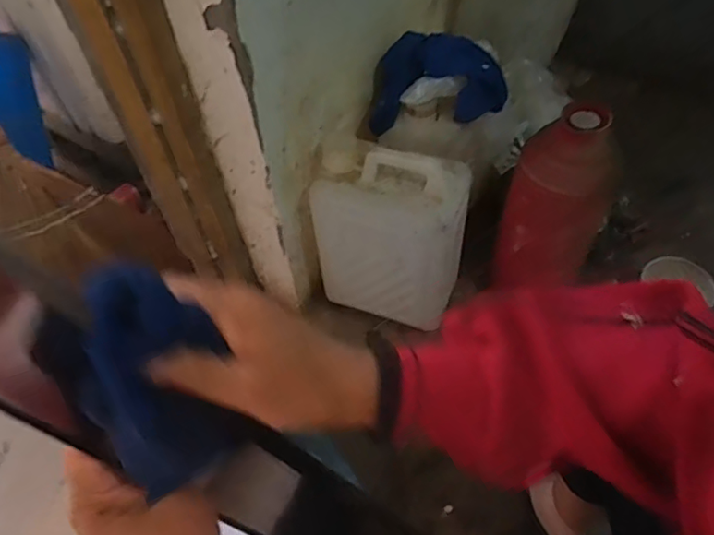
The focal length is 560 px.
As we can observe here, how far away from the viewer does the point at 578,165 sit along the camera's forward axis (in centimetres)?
80.2

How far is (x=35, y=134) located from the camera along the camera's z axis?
1055mm

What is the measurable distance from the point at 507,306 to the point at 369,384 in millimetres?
83

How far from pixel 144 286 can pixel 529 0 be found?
1054 millimetres

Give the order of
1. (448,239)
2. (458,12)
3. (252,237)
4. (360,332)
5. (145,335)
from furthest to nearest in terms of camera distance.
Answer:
(458,12) > (360,332) > (252,237) > (448,239) > (145,335)

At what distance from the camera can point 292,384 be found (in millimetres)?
263

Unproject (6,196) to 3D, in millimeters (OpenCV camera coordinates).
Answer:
(-605, -123, 977)

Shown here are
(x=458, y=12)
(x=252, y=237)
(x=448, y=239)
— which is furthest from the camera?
(x=458, y=12)

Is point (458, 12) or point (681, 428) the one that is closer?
point (681, 428)

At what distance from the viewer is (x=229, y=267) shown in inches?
37.19

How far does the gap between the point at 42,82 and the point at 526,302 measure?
1148 mm

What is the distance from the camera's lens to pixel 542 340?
287 mm

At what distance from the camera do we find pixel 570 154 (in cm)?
80.5

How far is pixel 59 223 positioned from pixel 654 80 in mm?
1308

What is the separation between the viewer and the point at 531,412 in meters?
0.287

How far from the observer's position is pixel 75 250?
104.6cm

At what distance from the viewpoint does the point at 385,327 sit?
1.030 m

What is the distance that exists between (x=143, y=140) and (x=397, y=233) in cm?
37.2

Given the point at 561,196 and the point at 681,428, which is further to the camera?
the point at 561,196

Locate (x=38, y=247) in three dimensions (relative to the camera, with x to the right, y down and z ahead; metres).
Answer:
(-0.562, -0.035, 0.994)

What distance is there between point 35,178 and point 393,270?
64.7 centimetres

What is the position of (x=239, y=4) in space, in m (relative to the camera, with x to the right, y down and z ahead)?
(-0.124, -0.280, 0.599)
